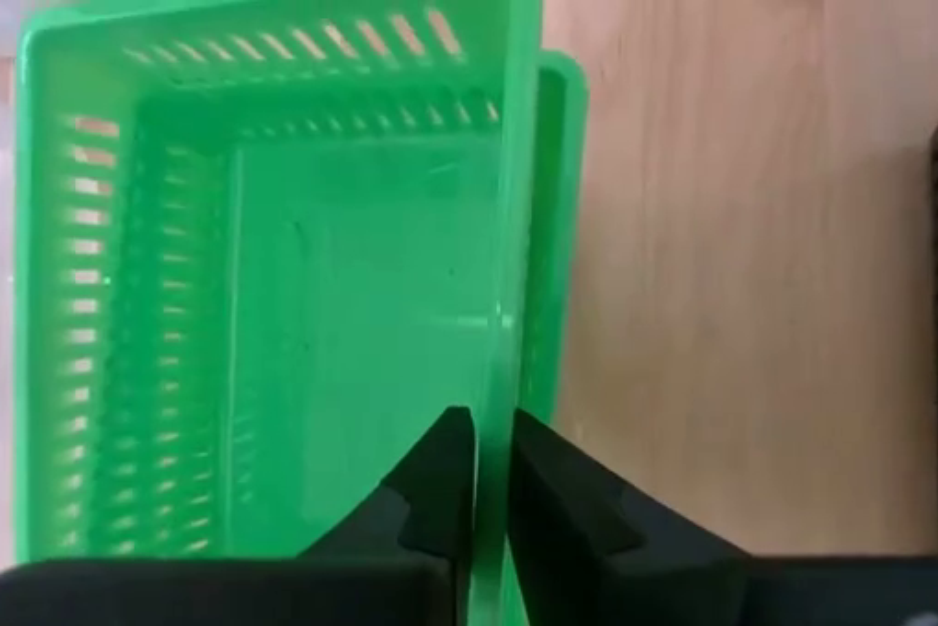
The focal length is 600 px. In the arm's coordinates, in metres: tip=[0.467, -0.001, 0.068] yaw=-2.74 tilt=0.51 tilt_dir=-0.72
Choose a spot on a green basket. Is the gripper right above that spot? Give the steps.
Green basket: at (282, 293)
Going straight down, the gripper lands at: (523, 425)
Offset right in the image ≈ -0.069 m
Offset up in the image ≈ 0.039 m
Image right, in the arm's axes = (cos(yaw), sin(yaw)) = (cos(-2.74), sin(-2.74)) = (-0.920, -0.391)
Image up, in the arm's axes = (-sin(yaw), cos(yaw)) = (0.391, -0.920)
Move = offset right × image right + offset up × image up = -0.069 × (-0.920, -0.391) + 0.039 × (0.391, -0.920) = (0.079, -0.009) m
Target = tip + move = (0.467, -0.001) + (0.079, -0.009) = (0.546, -0.010) m
Distance to move = √(0.079² + (-0.009)²) = 0.080 m
Lined up (within 0.02 m)? 0.080 ≥ 0.02, so no
